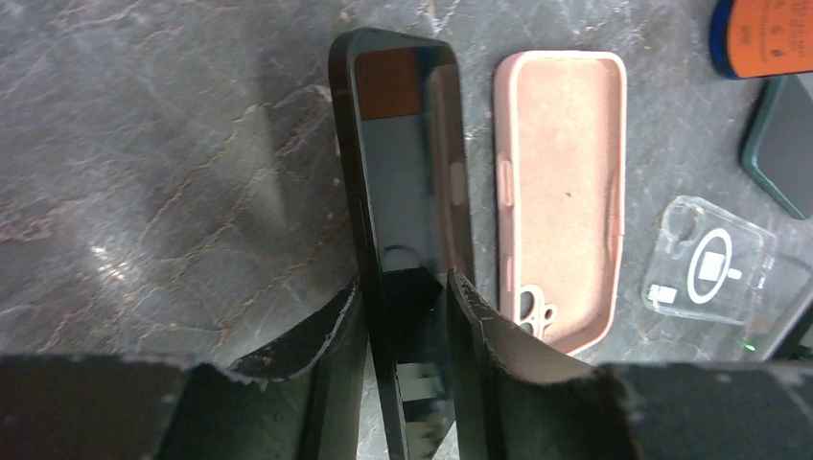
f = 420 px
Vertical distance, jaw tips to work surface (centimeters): 2.1
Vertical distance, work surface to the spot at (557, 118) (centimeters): 0.0
